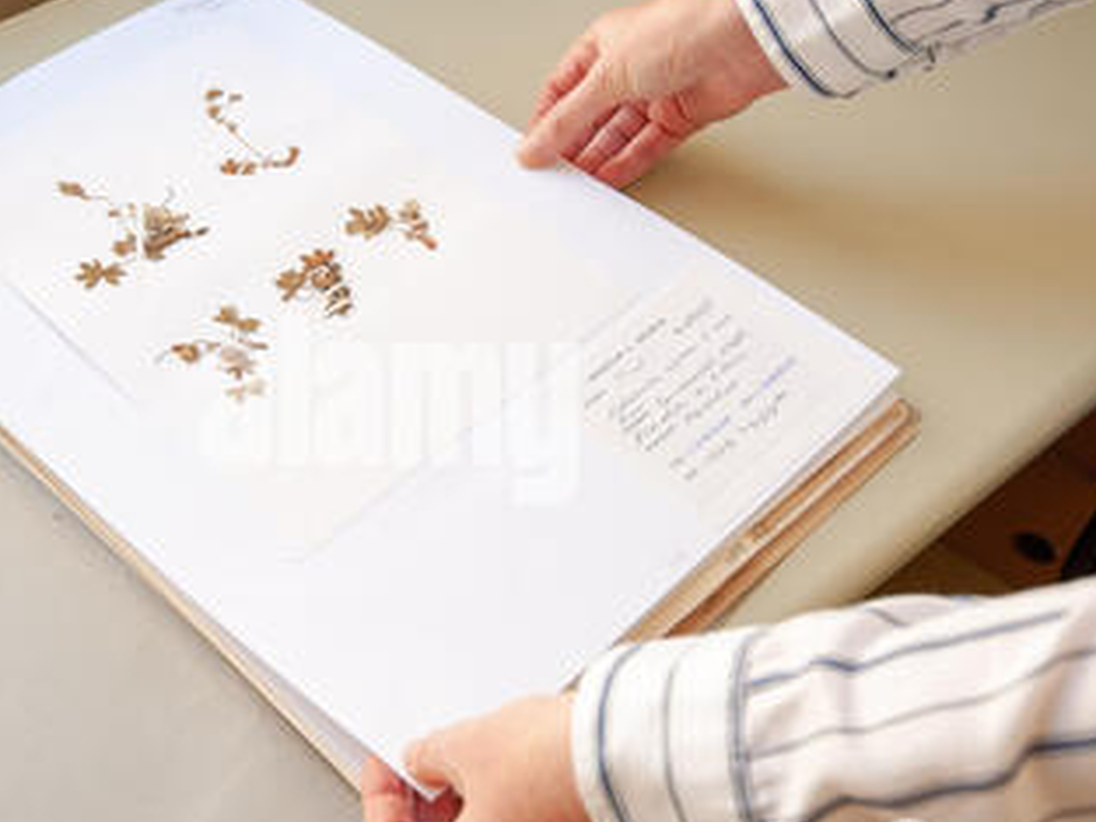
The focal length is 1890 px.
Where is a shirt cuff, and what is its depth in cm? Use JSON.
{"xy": [670, 767], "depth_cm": 62.3}
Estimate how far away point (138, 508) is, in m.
0.701
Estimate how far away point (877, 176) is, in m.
0.826
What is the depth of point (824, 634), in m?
0.613
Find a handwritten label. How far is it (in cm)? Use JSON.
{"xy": [698, 386], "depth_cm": 73.3}
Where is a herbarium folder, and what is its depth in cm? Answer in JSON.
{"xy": [348, 358], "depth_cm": 74.2}
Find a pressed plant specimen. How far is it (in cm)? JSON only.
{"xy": [134, 236], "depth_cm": 77.9}
